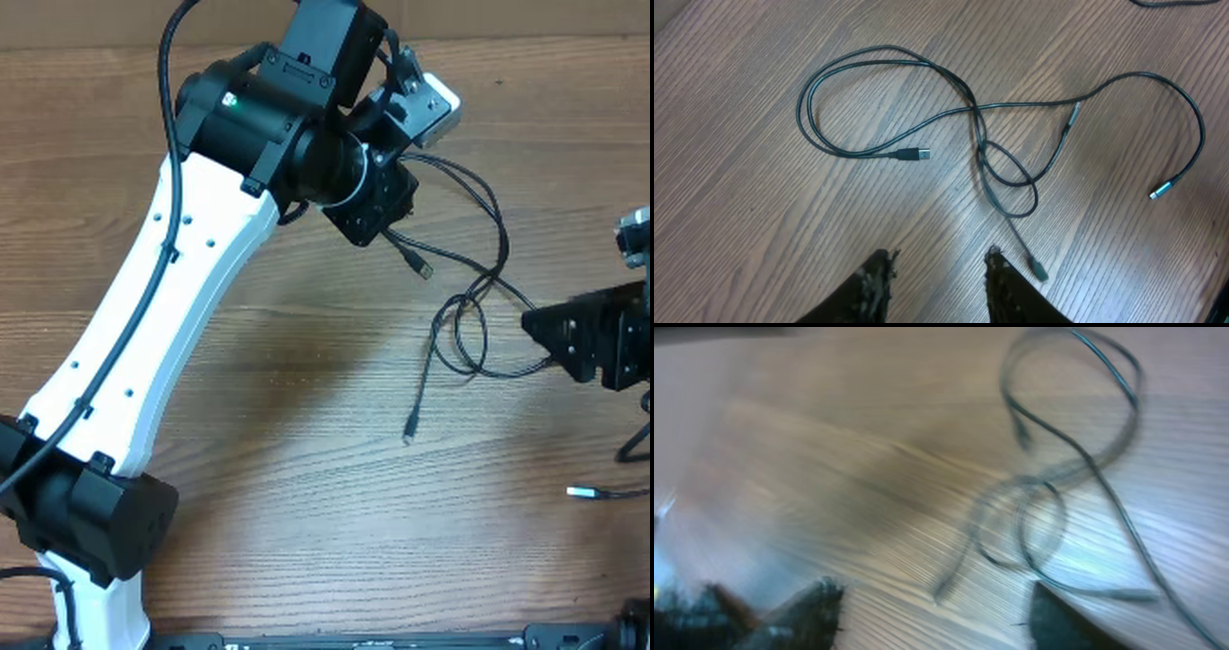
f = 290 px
depth at pixel column 830, row 467: 51.6 cm
pixel column 1053, row 410 z distance from camera: 34.9 cm
pixel column 1170, row 514 distance from lens: 26.2 cm
pixel column 1075, row 384 z-depth: 34.8 cm
estimated depth of pixel column 946, row 528: 36.7 cm
estimated depth of pixel column 1074, row 432: 32.9 cm
distance from camera to pixel column 908, row 566: 37.6 cm
